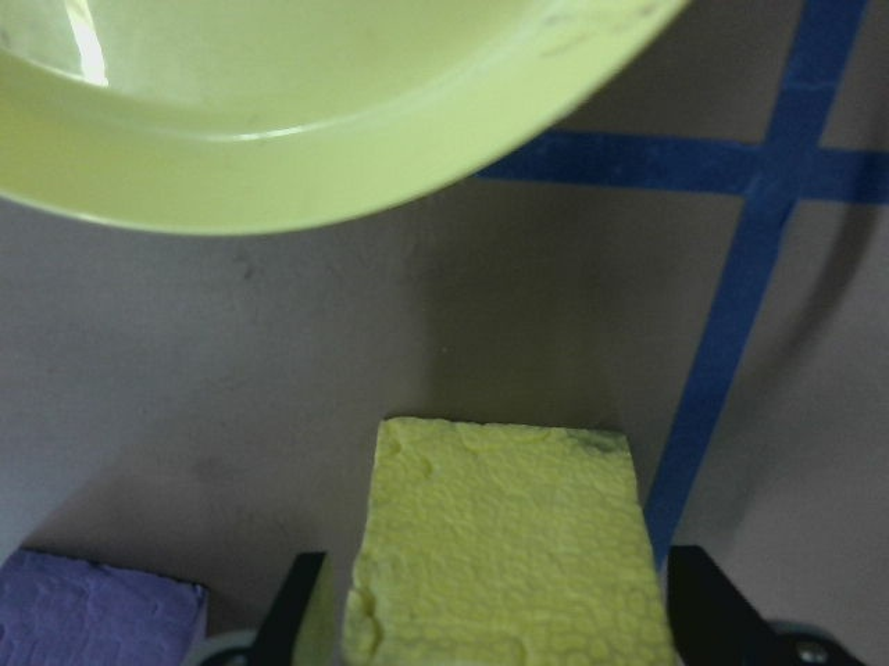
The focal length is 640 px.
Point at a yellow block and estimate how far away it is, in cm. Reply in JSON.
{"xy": [504, 544], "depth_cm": 12.6}
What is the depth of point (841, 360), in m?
0.14
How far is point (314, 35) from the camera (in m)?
0.11
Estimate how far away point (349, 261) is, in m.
0.13
